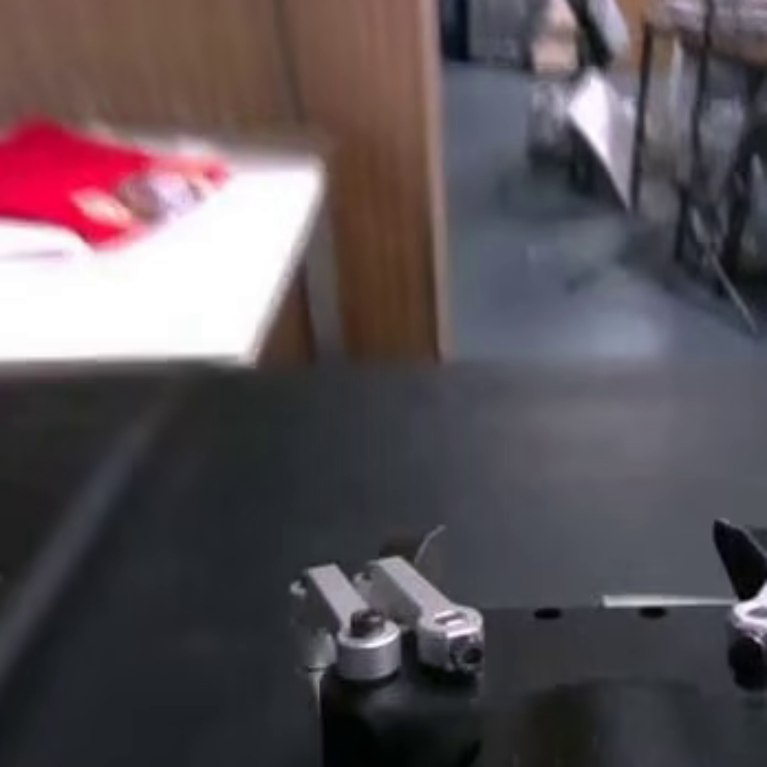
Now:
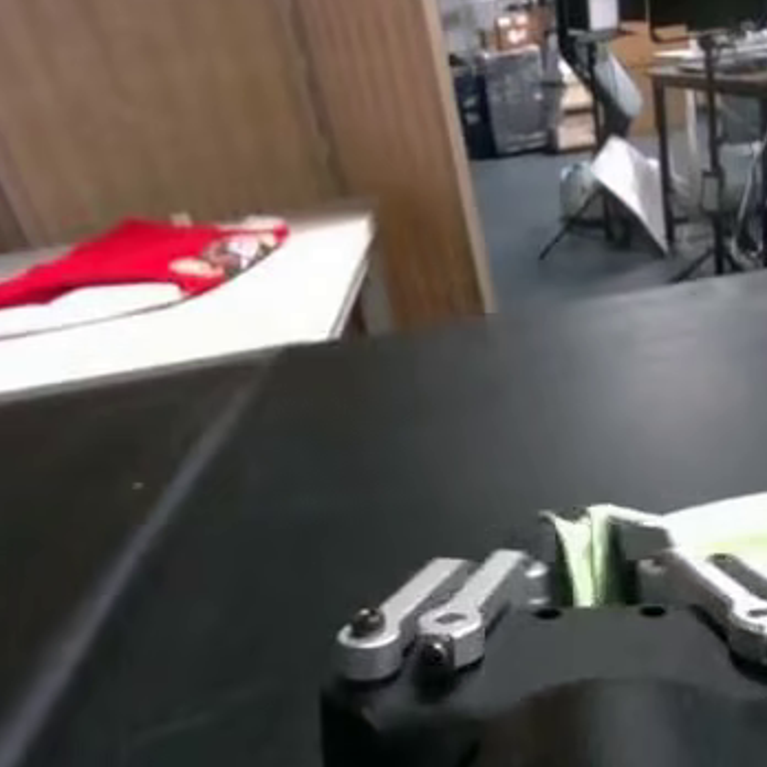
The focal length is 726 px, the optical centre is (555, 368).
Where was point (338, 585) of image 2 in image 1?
out of view
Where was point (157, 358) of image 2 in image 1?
[45, 341]
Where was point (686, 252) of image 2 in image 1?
[648, 211]
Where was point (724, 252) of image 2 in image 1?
[686, 225]
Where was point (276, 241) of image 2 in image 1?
[209, 185]
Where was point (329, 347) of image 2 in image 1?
[253, 373]
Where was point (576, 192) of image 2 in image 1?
[546, 126]
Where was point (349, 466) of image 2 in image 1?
[256, 585]
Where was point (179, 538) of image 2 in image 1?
[30, 676]
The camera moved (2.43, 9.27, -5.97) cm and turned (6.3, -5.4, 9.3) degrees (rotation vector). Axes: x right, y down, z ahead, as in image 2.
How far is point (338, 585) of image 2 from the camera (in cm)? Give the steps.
Same point in image 1: out of view, so can't triangulate
Depth ≈ 28.0 cm
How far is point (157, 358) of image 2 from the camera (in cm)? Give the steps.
Same point in image 1: (45, 341)
Lens distortion: small
Without the rotation = (45, 341) rotated by (-6.3, 5.4, -9.3) degrees = (146, 493)
Parallax in y = 493 − 358 = 135 px
Pixels from centre = 493 − 368 = 125 px
Depth = (focal length × move down − pixels from centre × move ahead) ÷ parallax = (726 × 9.27 − 125 × (-5.97)) ÷ 135 = (6730.02 − (-746.25)) ÷ 135 = 7476.27 ÷ 135 = 55.4 cm
